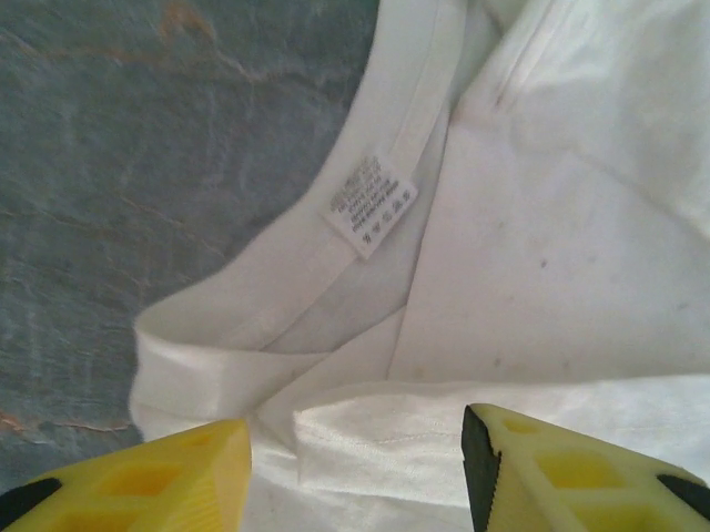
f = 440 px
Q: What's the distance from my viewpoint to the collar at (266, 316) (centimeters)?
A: roughly 14.8 cm
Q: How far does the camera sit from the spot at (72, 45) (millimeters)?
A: roughly 145 mm
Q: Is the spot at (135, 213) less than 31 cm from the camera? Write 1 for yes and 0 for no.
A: 1
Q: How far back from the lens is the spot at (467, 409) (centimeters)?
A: roughly 8.9 cm
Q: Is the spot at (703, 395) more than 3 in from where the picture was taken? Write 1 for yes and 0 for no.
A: 1
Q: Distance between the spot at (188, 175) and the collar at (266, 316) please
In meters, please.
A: roughly 0.054 m
